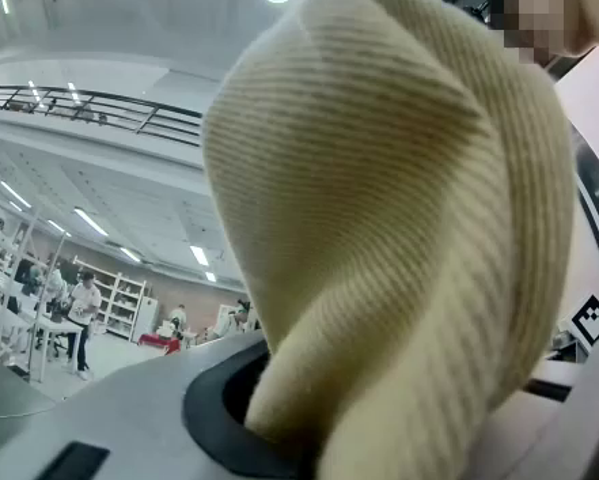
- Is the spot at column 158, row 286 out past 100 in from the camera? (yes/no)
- yes
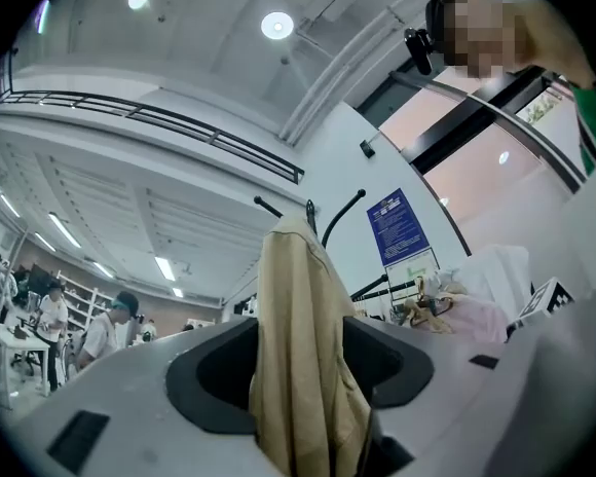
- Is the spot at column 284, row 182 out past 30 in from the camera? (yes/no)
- yes
